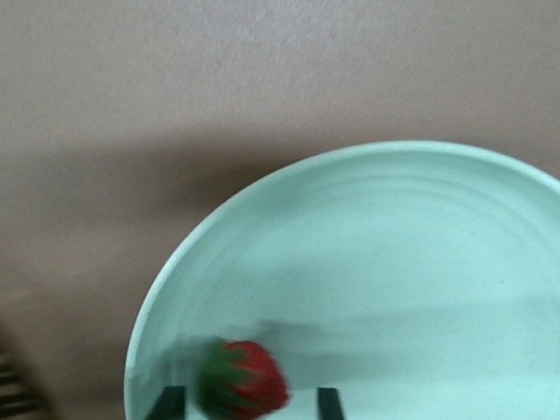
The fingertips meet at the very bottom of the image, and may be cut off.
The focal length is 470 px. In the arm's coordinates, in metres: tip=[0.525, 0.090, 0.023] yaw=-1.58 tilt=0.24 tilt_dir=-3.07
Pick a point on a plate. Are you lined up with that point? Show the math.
Plate: at (454, 292)
Where the gripper would land: (249, 412)
Error right in the picture: about 0.081 m
Error up in the picture: about 0.031 m
Picture right, in the arm's axes = (cos(yaw), sin(yaw)) = (cos(-1.58), sin(-1.58)) = (-0.009, -1.000)
Picture up, in the arm's axes = (-sin(yaw), cos(yaw)) = (1.000, -0.009)
Move = error right * picture right + error up * picture up = 0.081 * (-0.009, -1.000) + 0.031 * (1.000, -0.009) = (0.030, -0.081) m
New position = tip + move = (0.525, 0.090) + (0.030, -0.081) = (0.555, 0.009) m
Distance to move = sqrt(0.030^2 + (-0.081)^2) = 0.086 m
Lined up (within 0.02 m)? 0.086 >= 0.02, so no
